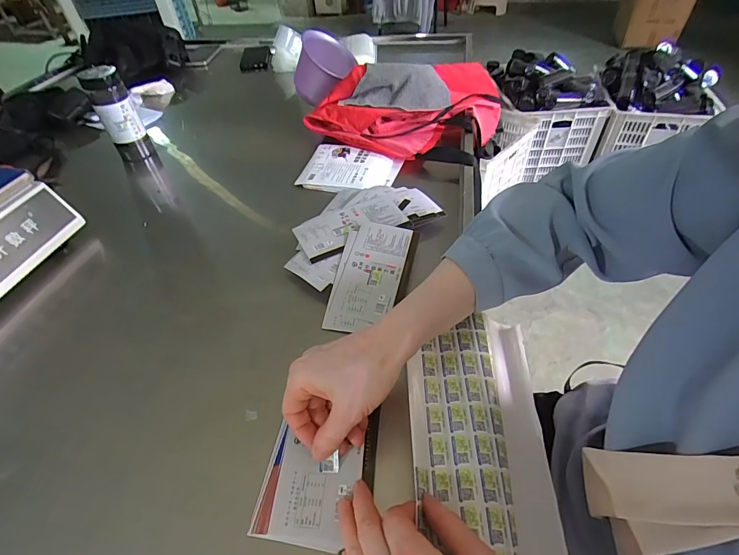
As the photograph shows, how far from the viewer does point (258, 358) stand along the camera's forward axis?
444 mm

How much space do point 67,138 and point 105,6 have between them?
186.2 cm

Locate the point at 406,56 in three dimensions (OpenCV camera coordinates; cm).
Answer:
(10.8, -64.8, 114.2)

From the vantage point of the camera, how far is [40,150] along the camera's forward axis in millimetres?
816

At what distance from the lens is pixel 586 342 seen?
1.225m

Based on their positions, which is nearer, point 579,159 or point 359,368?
point 359,368

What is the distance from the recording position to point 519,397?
0.417 meters

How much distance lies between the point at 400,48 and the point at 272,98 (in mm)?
414

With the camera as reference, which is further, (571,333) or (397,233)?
(571,333)

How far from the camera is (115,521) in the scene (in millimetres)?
346

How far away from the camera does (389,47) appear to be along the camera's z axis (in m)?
1.193

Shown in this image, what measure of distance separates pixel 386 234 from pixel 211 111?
0.821 metres

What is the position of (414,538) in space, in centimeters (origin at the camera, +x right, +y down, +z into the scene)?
(3.0, 17.4, 26.0)

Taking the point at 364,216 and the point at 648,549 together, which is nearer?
the point at 648,549

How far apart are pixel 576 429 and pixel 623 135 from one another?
5.410ft

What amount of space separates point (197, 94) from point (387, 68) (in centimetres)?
56.8

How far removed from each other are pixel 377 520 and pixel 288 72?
1068 mm

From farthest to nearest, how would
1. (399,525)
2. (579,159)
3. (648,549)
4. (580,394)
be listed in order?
(579,159) → (580,394) → (648,549) → (399,525)

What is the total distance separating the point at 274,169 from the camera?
4.277 feet

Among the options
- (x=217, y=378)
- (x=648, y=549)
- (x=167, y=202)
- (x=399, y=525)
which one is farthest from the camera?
(x=167, y=202)

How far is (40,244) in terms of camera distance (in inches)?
21.38

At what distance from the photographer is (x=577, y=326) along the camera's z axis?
1.295 metres

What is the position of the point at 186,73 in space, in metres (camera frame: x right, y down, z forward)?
(-0.518, -0.575, 1.100)
